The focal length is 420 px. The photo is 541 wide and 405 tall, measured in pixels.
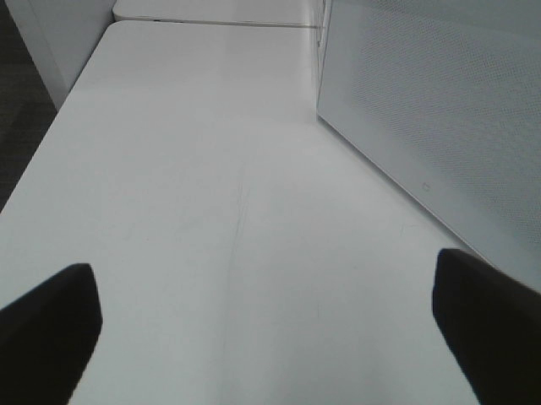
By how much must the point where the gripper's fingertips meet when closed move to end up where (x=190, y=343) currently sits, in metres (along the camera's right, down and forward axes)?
(-0.068, 0.107, 0.243)

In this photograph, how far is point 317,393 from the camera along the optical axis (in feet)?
1.107

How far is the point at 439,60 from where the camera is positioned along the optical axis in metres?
0.362

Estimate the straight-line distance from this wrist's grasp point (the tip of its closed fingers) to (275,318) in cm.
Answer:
27.5

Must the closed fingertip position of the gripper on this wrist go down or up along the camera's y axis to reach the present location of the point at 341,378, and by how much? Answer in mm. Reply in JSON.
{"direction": "down", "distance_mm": 128}

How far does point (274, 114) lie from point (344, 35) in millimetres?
159

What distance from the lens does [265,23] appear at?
76.5 centimetres

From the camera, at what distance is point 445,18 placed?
342mm

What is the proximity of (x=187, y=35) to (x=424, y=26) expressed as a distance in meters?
0.476

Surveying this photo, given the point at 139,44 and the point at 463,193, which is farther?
the point at 139,44

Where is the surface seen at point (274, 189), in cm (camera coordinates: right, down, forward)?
(0.6, 0.6, 48.7)

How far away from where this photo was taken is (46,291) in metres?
0.099

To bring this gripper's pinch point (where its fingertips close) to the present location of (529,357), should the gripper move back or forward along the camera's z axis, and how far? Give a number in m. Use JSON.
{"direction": "back", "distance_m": 0.038}

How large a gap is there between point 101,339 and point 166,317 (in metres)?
0.057

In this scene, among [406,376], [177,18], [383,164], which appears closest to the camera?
[406,376]

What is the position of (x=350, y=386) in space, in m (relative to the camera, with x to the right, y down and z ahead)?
(0.066, 0.164, 0.342)

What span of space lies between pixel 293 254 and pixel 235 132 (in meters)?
0.204

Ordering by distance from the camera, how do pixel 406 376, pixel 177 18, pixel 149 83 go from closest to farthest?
pixel 406 376 < pixel 149 83 < pixel 177 18

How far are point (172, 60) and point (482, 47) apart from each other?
48.7 cm

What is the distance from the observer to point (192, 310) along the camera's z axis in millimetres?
386

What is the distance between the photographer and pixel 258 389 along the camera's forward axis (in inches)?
13.35

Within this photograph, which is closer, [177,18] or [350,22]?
[350,22]

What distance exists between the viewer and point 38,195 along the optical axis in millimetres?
481

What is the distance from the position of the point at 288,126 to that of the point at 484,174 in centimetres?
26.3

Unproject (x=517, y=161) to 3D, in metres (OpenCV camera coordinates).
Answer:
(0.197, -0.018, 0.334)

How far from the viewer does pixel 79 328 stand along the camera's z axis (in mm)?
109

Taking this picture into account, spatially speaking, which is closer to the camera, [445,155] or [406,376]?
[406,376]
